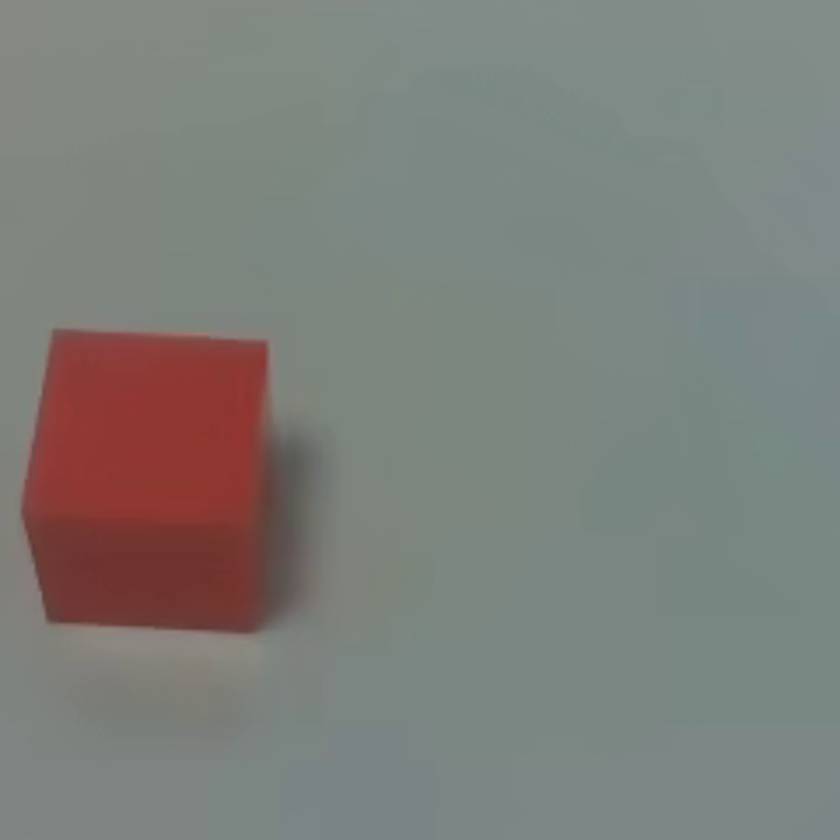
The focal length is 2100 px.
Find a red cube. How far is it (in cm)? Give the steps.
Location: (148, 484)
Endpoints: (145, 628), (160, 338)
Span in the image = √((160 − 145)² + (628 − 338)²) = 290 px
Physical span ≈ 5.4 cm
Distance = focal length × physical span / span in the image = 2100 × 5.4 / 290 = 39.1 cm
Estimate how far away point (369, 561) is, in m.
0.408
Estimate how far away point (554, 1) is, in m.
0.500
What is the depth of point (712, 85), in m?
0.484
